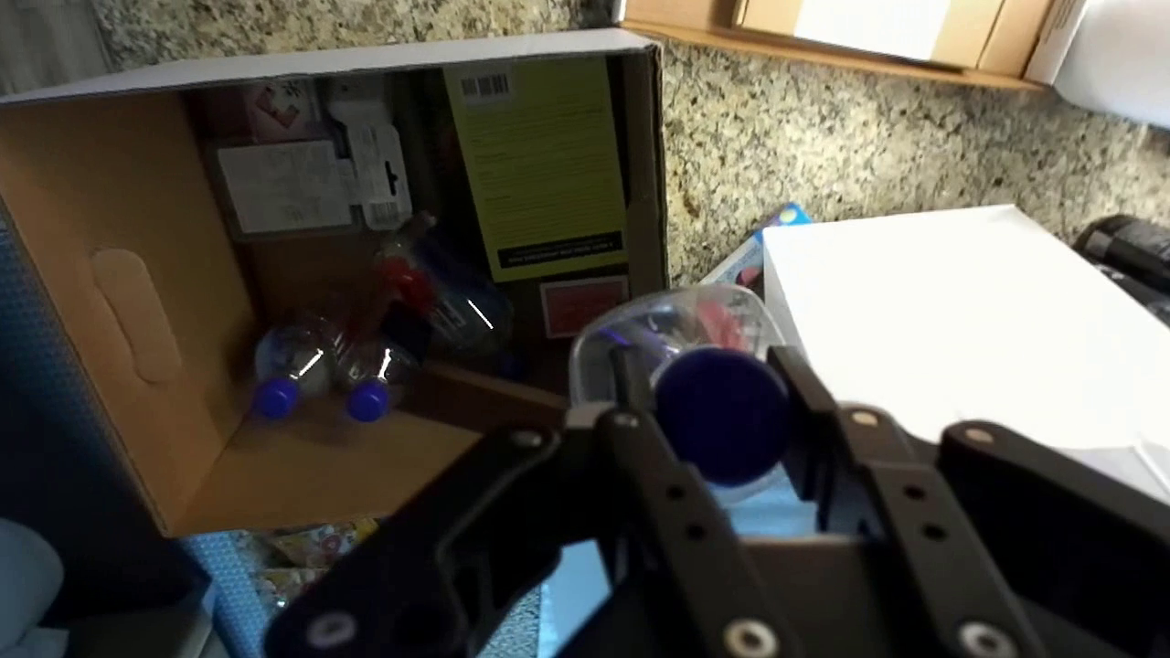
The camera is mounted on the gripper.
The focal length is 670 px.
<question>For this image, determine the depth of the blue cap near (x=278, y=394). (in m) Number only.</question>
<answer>0.540</answer>
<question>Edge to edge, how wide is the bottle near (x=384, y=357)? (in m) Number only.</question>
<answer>0.058</answer>
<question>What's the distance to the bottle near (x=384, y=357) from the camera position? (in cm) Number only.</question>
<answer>58.7</answer>
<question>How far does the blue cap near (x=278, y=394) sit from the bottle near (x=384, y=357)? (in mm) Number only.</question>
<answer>89</answer>
